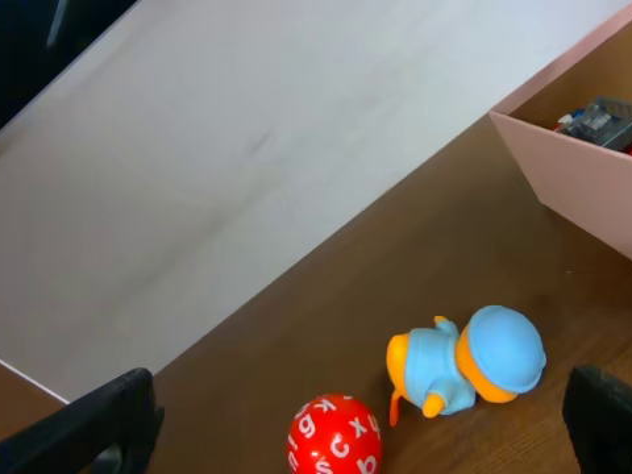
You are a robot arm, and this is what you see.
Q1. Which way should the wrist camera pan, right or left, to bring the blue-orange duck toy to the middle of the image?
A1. right

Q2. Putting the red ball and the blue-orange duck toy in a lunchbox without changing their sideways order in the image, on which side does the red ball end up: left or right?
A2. left

